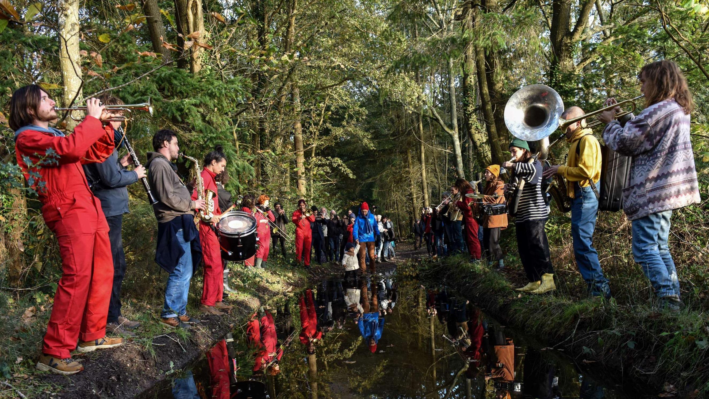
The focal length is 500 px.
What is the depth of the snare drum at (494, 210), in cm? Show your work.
Endpoints: (483, 210), (506, 208)
Actual size ~ 32.7 cm
Size in pixels = sqrt((506 - 483)**2 + (210 - 208)**2) = 23 px
Depth = focal length * actual size / size in pixels = 500 * 32.7 / 23 = 710.9 cm
